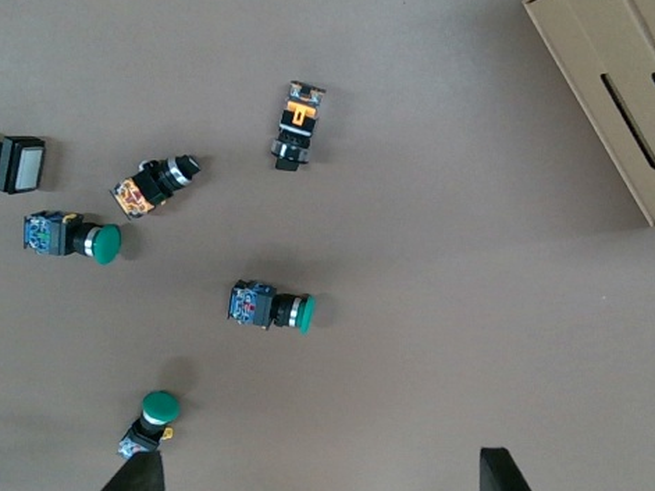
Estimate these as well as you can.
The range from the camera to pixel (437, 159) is 49.4 centimetres.
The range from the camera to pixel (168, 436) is 58.0 centimetres.
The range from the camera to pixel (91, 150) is 51.5 centimetres.
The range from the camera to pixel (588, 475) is 57.5 centimetres.
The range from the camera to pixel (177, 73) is 49.0 centimetres.
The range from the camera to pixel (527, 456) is 57.4 centimetres.
